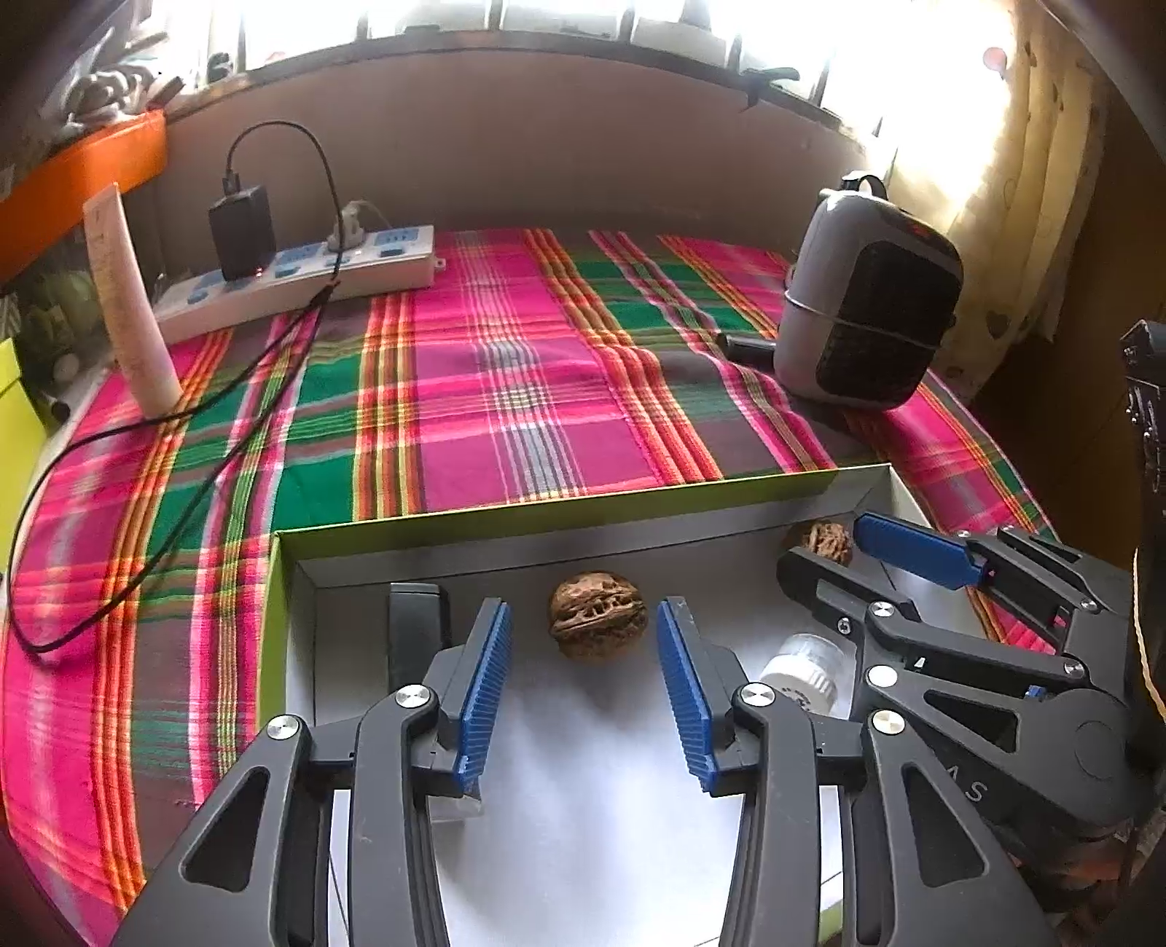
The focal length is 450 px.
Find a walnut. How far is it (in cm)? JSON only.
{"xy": [597, 610], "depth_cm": 12.7}
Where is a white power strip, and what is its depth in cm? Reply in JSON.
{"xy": [398, 258], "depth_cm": 25.9}
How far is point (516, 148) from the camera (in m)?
0.361
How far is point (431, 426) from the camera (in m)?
0.194
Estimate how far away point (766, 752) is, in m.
0.061
